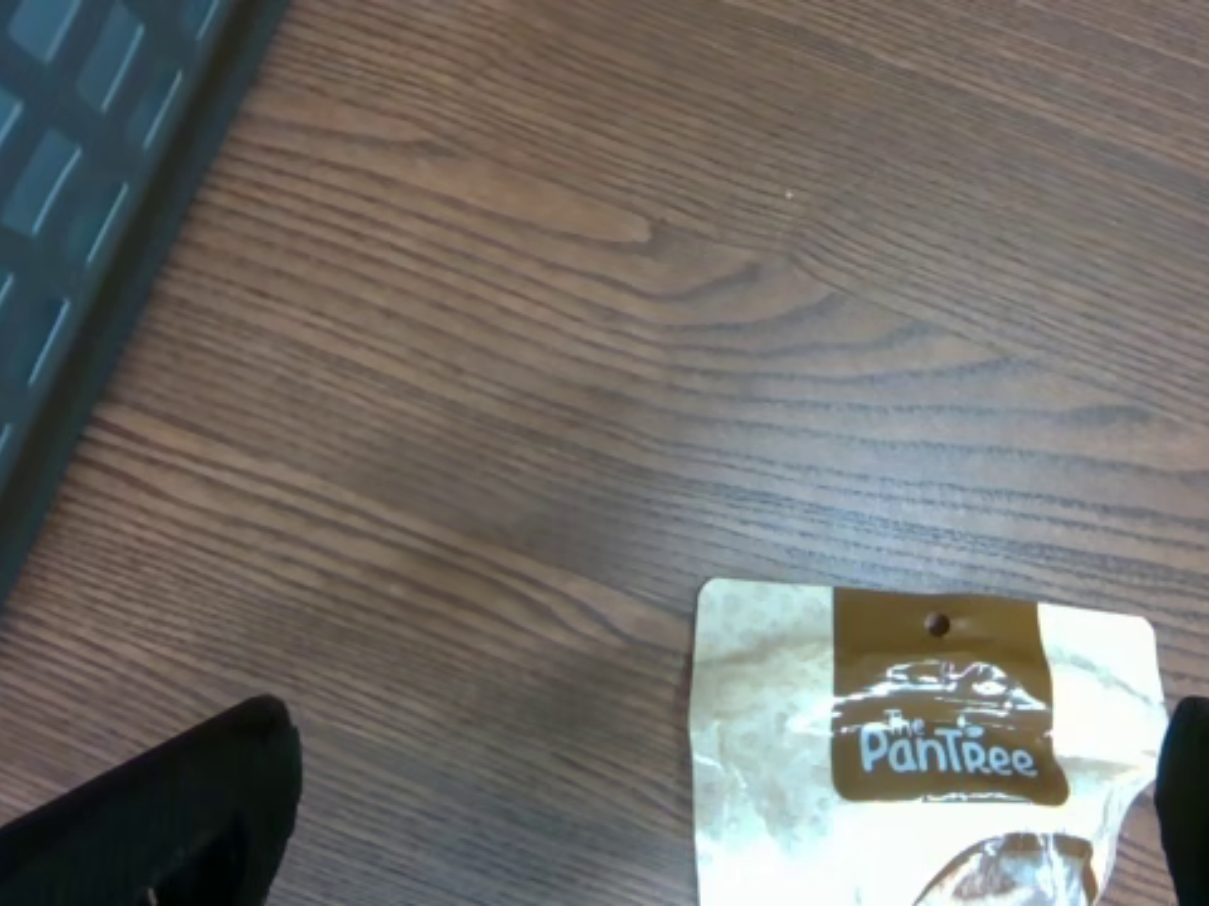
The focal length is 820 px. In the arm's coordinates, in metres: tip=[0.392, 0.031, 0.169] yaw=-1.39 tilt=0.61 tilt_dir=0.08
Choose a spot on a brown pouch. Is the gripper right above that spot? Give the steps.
Brown pouch: at (928, 728)
Spot straight below the gripper: (671, 635)
Offset right in the picture ~ 0.077 m
Offset up in the picture ~ -0.026 m
Picture right, in the arm's axes = (cos(yaw), sin(yaw)) = (cos(-1.39), sin(-1.39)) = (0.180, -0.984)
Picture up, in the arm's axes = (-sin(yaw), cos(yaw)) = (0.984, 0.180)
Move = offset right * picture right + offset up * picture up = 0.077 * (0.180, -0.984) + (-0.026) * (0.984, 0.180) = (-0.012, -0.080) m
Target = tip + move = (0.392, 0.031) + (-0.012, -0.080) = (0.380, -0.049) m
Length of the move = sqrt((-0.012)**2 + (-0.080)**2) = 0.081 m
Lined up (within 0.02 m)? 0.081 >= 0.02, so no
